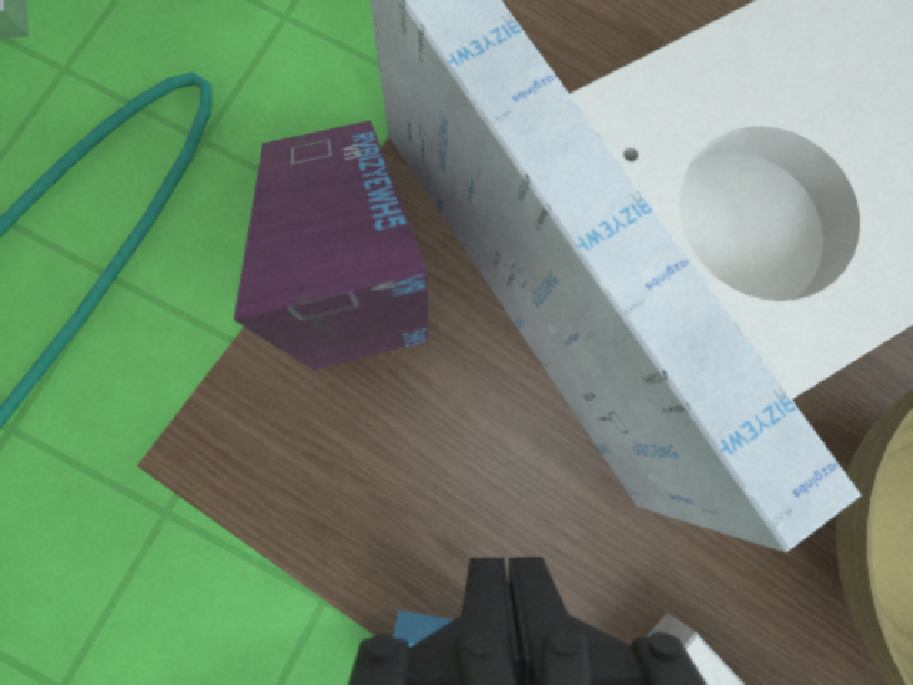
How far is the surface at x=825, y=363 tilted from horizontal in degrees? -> 0
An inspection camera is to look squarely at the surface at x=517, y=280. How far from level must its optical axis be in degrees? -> 0
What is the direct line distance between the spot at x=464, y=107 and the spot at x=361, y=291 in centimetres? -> 5
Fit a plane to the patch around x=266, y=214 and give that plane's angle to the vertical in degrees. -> 47
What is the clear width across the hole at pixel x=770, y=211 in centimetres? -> 5
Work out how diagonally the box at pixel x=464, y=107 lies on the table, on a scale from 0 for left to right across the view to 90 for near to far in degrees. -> 57
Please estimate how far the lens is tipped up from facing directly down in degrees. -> 10
